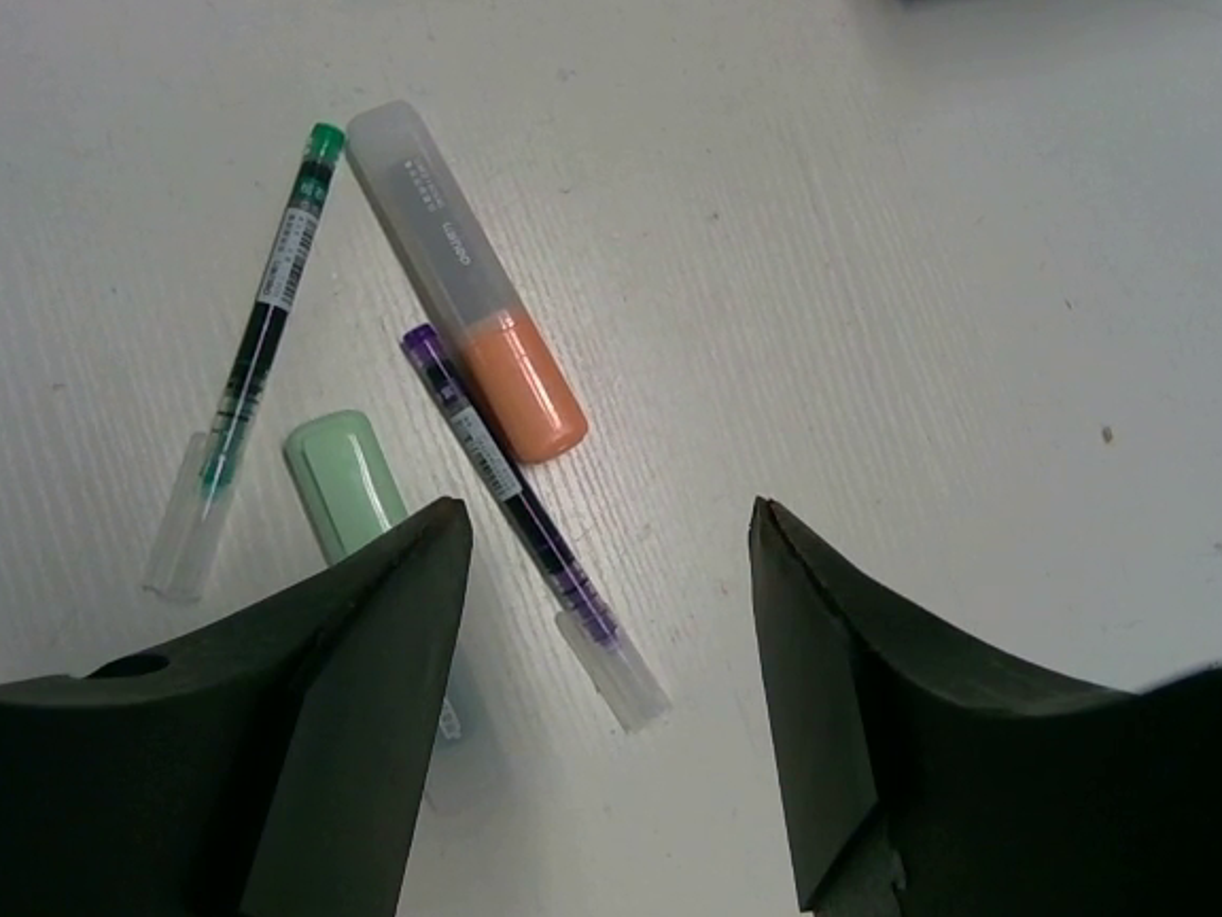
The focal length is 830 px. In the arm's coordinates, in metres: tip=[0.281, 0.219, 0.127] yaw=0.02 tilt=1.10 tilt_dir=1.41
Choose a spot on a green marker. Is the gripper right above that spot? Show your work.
Green marker: at (191, 523)
Where the gripper would land: (502, 544)
Error right in the image ≈ -0.086 m
Error up in the image ≈ 0.004 m
Image right, in the arm's axes = (cos(yaw), sin(yaw)) = (cos(0.02), sin(0.02)) = (1.000, 0.020)
Image up, in the arm's axes = (-sin(yaw), cos(yaw)) = (-0.020, 1.000)
Move = error right × image right + error up × image up = -0.086 × (1.000, 0.020) + 0.004 × (-0.020, 1.000) = (-0.086, 0.002) m
New position = tip + move = (0.281, 0.219) + (-0.086, 0.002) = (0.195, 0.221) m
Distance to move = √((-0.086)² + 0.002²) = 0.086 m
Lined up (within 0.02 m)? 0.086 ≥ 0.02, so no
